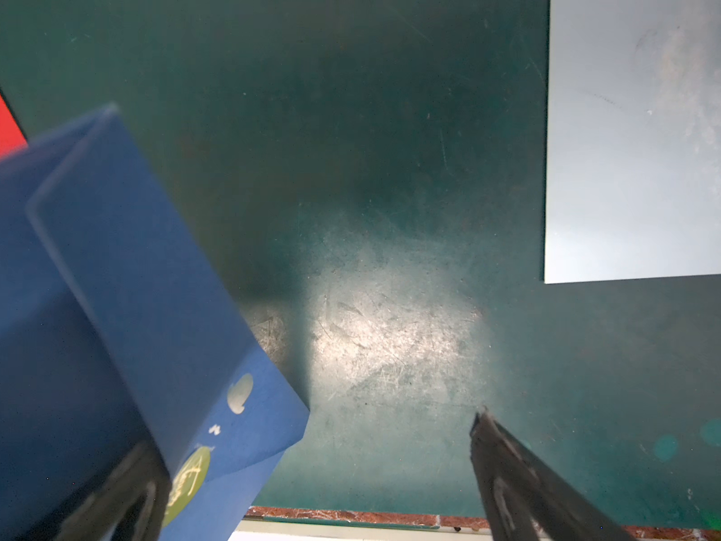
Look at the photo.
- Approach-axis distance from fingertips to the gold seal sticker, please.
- Still 0.2 inches.
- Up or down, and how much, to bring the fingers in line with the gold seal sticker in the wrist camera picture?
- Shift 1.2 inches down to line up.
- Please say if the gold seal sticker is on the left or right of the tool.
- The answer is left.
